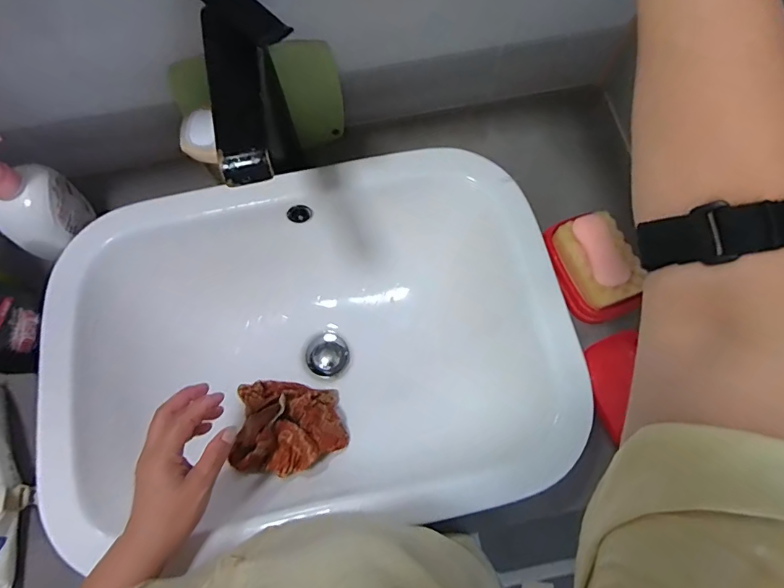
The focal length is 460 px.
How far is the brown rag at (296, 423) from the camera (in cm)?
55.8
